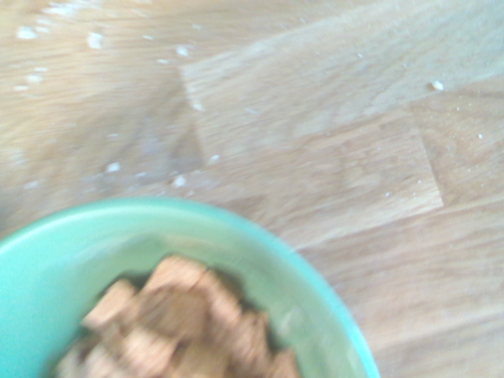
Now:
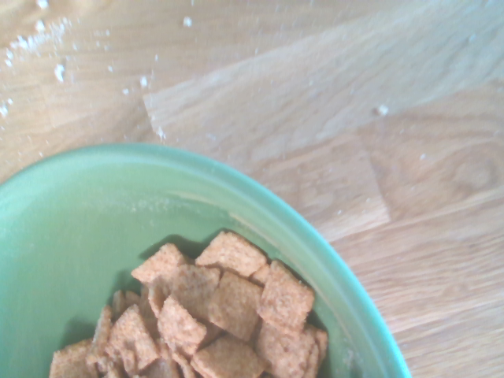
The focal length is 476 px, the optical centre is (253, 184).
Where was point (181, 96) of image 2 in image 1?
[220, 67]
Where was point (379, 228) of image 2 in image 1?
[431, 213]
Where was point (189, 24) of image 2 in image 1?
out of view
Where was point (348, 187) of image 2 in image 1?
[398, 167]
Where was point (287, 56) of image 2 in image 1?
[334, 26]
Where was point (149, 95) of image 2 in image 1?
[186, 65]
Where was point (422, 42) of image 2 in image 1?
[482, 15]
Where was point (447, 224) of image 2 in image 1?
out of view
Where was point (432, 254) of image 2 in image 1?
[489, 243]
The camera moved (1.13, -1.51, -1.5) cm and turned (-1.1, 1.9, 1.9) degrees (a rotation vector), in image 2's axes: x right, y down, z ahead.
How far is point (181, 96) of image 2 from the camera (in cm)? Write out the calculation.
Same point in image 1: (220, 67)
Lens distortion: small
Without the rotation = (220, 67) rotated by (1.1, -1.9, -1.9) degrees = (200, 58)
Parallax in y = 58 - 96 = -38 px
Pixels from centre = 58 - 184 = -126 px
Depth = (focal length × move down - pixels from centre × move ahead) / parallax = (476 × (-1.51) - (-126) × (-1.5)) / (-38) = (-718.76 - 189) / (-38) = -907.76 / (-38) = 23.9 cm
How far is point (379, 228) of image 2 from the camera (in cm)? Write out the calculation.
Same point in image 1: (431, 213)
Lens distortion: small
Without the rotation = (431, 213) rotated by (1.1, -1.9, -1.9) degrees = (414, 198)
Parallax in x = 414 - 379 = 35 px
Pixels from centre = 414 - 253 = 161 px
Depth = (focal length × move right - pixels from centre × move ahead) / parallax = (476 × 1.13 - 161 × (-1.5)) / 35 = (537.88 - (-241.5)) / 35 = 779.38 / 35 = 22.3 cm
